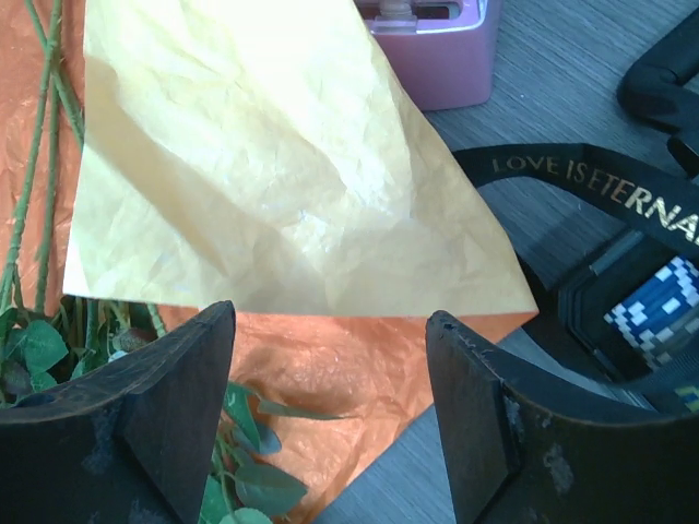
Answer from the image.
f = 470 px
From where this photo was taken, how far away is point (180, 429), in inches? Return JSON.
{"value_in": 3.9}

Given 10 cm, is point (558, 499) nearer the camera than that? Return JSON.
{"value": true}

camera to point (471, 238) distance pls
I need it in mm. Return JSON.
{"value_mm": 185}

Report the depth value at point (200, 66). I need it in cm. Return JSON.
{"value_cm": 16.6}

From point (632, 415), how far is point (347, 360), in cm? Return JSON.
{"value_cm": 21.2}

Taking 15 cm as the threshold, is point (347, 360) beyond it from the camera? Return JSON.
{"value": true}

